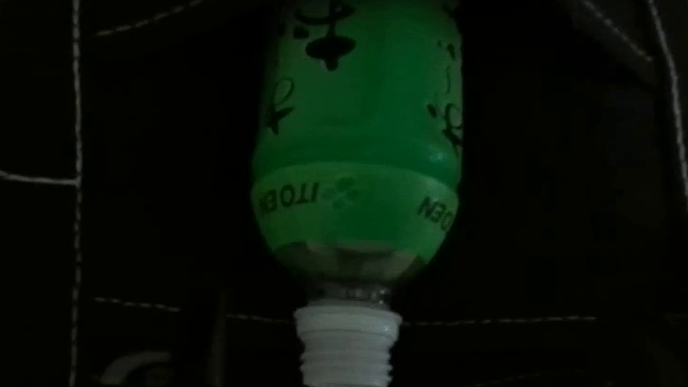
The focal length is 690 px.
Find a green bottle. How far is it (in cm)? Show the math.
Location: (366, 111)
Edge pixels: (251, 170), (462, 177)
Apparent span = √((462 − 251)² + (177 − 170)²) = 211 px
Real span ≈ 5.8 cm
Distance = focal length × real span / apparent span = 690 × 5.8 / 211 = 19.0 cm
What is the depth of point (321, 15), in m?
0.20
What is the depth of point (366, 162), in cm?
17.7
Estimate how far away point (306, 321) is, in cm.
19.2
